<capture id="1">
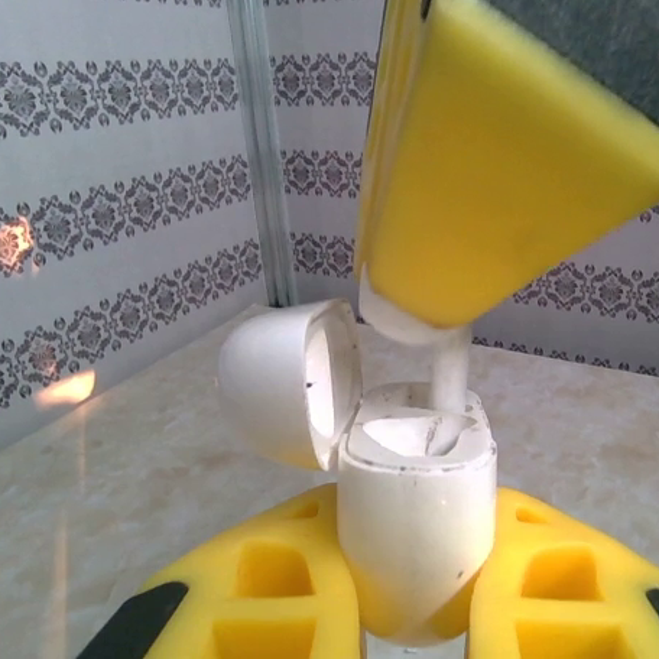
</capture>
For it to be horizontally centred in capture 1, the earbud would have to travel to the left.
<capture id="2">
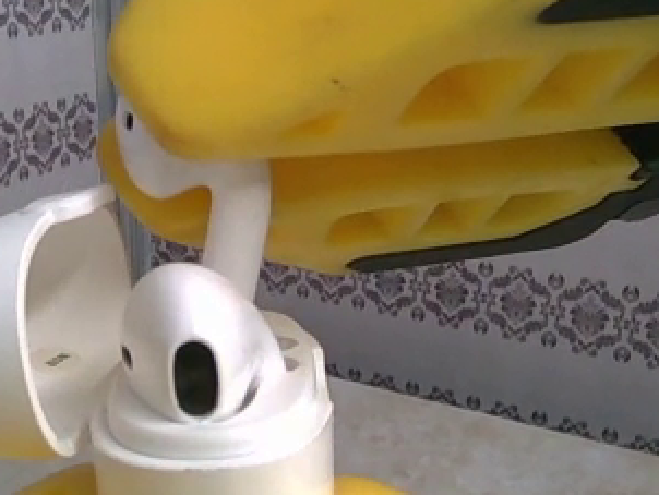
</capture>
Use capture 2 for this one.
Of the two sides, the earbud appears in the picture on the left.
